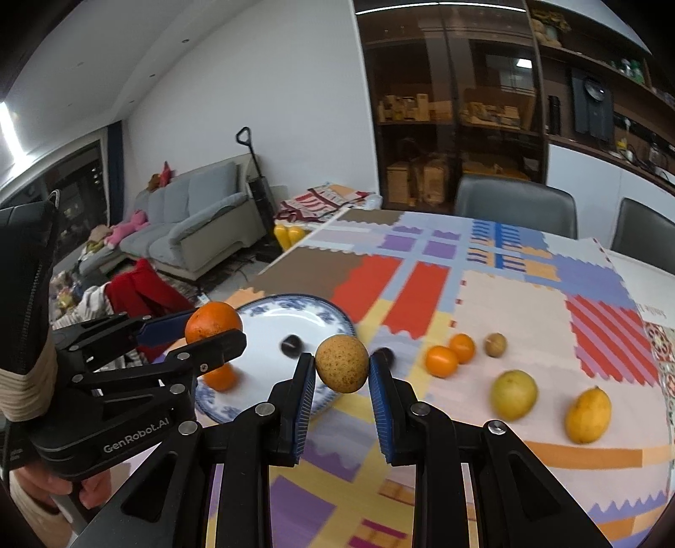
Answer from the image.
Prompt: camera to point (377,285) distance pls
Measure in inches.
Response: 16.3 in

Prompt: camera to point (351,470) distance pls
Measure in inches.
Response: 7.5 in

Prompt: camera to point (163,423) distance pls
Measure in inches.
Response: 3.1 in

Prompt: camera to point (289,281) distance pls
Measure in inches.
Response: 18.0 in

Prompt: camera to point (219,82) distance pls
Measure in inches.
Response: 62.5 in

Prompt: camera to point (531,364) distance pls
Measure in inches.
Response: 9.5 in

